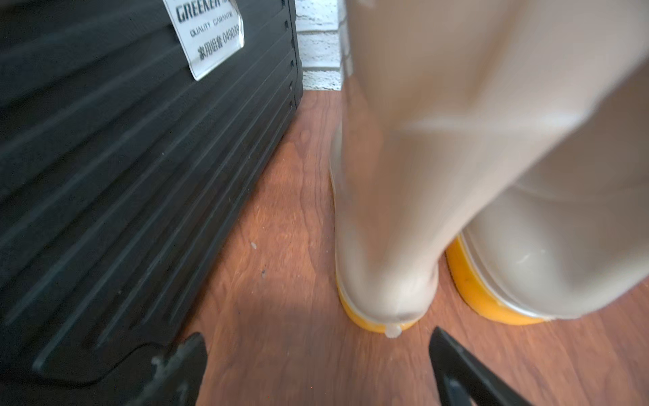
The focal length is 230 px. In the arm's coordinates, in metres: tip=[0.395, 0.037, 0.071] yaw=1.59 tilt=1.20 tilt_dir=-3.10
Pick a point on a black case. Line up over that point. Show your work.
Black case: pixel (136, 151)
Where the gripper would land: (325, 365)
Gap right in the image: about -0.079 m
Gap up in the image: about 0.060 m
Image right, in the arm's axes = (cos(yaw), sin(yaw)) = (cos(1.59), sin(1.59)) = (-0.019, 1.000)
Image up, in the arm's axes = (-sin(yaw), cos(yaw)) = (-1.000, -0.019)
Move = gap right * image right + gap up * image up = -0.079 * (-0.019, 1.000) + 0.060 * (-1.000, -0.019) = (-0.058, -0.080) m
Target = tip + move = (0.395, 0.037) + (-0.058, -0.080) = (0.337, -0.043) m
Distance to move = sqrt((-0.058)^2 + (-0.080)^2) = 0.099 m
Already lined up (within 0.02 m)? 0.099 >= 0.02, so no
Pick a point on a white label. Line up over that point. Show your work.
White label: pixel (208, 23)
Where the gripper would land: (325, 365)
Gap right in the image: about -0.059 m
Gap up in the image: about 0.136 m
Image right, in the arm's axes = (cos(yaw), sin(yaw)) = (cos(1.59), sin(1.59)) = (-0.019, 1.000)
Image up, in the arm's axes = (-sin(yaw), cos(yaw)) = (-1.000, -0.019)
Move = gap right * image right + gap up * image up = -0.059 * (-0.019, 1.000) + 0.136 * (-1.000, -0.019) = (-0.135, -0.062) m
Target = tip + move = (0.395, 0.037) + (-0.135, -0.062) = (0.260, -0.025) m
Distance to move = sqrt((-0.135)^2 + (-0.062)^2) = 0.149 m
Already lined up (within 0.02 m)? 0.149 >= 0.02, so no
